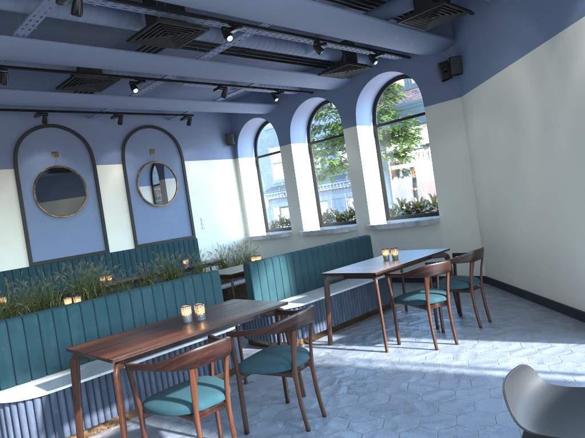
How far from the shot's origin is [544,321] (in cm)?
501

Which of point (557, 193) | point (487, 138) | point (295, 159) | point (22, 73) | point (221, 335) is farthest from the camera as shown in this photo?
point (295, 159)

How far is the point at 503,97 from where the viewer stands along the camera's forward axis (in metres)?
5.86

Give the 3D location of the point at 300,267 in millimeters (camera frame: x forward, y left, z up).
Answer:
(5992, -98, -571)

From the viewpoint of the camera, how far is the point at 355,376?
13.9 ft

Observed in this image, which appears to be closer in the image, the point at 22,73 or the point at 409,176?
the point at 22,73

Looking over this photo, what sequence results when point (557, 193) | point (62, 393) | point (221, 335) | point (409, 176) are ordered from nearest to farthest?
point (62, 393), point (221, 335), point (557, 193), point (409, 176)

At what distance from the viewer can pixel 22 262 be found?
7.80 meters

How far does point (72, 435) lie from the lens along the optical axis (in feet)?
12.1

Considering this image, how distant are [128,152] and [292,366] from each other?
6.91m

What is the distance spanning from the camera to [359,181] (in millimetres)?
8644

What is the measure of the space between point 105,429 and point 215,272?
5.85 ft

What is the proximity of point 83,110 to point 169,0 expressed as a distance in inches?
196

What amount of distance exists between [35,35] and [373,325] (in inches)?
204

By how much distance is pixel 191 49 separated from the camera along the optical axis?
685 centimetres

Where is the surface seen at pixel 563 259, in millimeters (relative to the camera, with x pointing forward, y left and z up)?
(5034, -2693, -400)

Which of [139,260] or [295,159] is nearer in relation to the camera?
[139,260]

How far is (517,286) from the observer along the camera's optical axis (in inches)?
245

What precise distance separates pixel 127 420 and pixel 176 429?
1.83ft

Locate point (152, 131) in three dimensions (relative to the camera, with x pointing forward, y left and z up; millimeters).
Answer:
(9558, 2646, 1654)

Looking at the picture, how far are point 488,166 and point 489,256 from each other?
1281 millimetres

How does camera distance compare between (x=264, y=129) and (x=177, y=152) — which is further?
(x=264, y=129)

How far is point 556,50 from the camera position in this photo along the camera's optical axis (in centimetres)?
462
